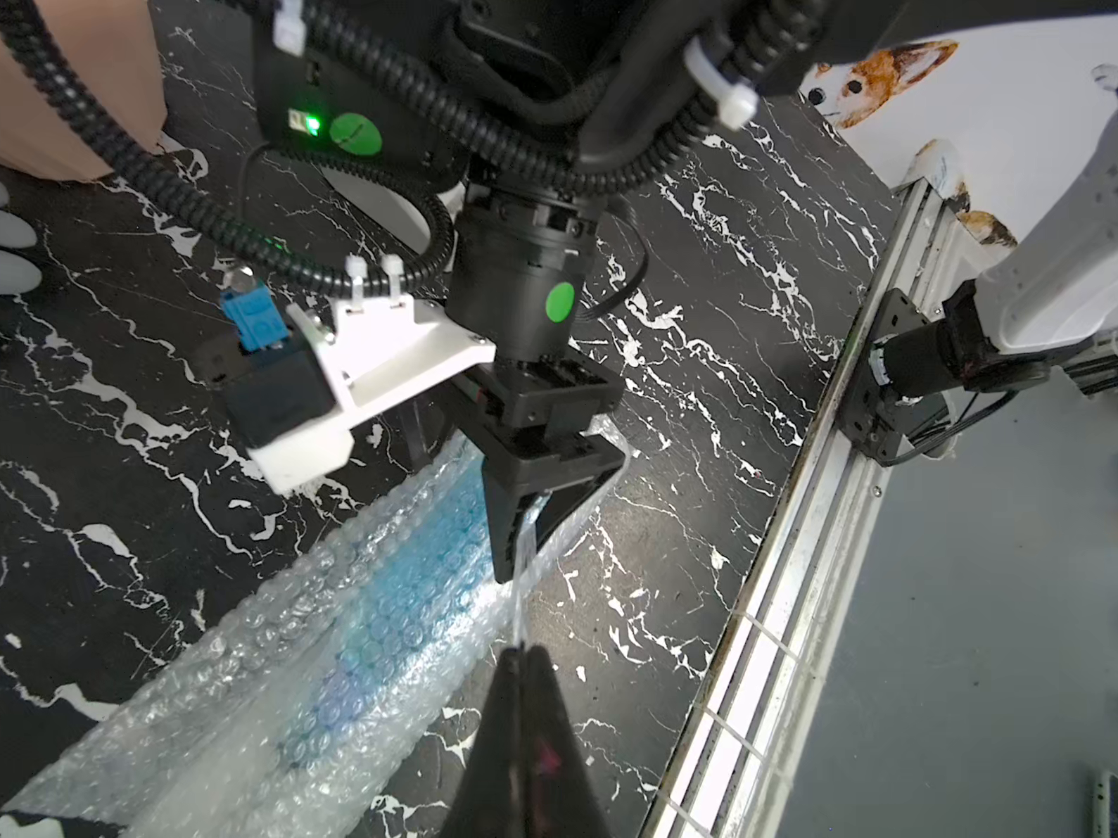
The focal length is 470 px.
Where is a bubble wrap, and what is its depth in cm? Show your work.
Position in the image: (271, 730)
Edges: (229, 613), (379, 791)
Span in the image = sqrt((379 - 229)^2 + (791 - 613)^2) = 233 px
Actual span: about 11.8 cm
Depth = focal length * actual span / span in the image = 470 * 11.8 / 233 = 23.8 cm
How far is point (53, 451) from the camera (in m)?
0.25
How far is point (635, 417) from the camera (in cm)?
38.0
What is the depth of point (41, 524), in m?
0.24
